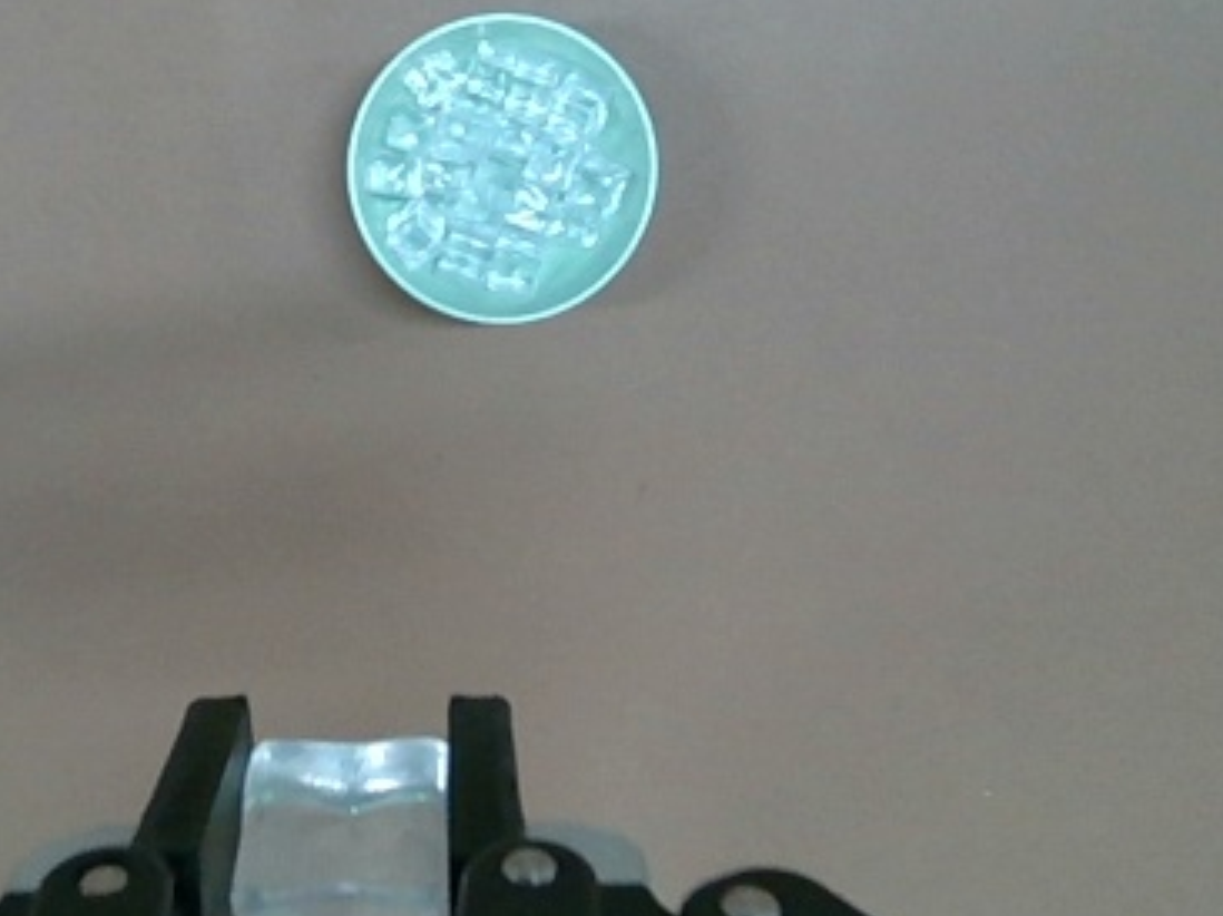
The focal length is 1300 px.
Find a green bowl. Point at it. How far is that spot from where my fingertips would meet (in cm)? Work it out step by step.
Where the fingertips would meet: at (346, 767), depth ≈ 16.4 cm
Green bowl: at (502, 138), depth ≈ 58.1 cm
Forward = object depth - fingertip depth = 58.1 - 16.4 = 41.7 cm
Right of the fingertips ≈ 4.3 cm
Down from the fingertips ≈ -13.0 cm
Total distance = √(forward² + right² + down²) = √(41.7² + 4.3² + (-13.0)²) = 43.9 cm
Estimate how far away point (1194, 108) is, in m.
0.601
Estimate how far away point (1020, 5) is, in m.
0.596
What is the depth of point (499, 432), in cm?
63.6
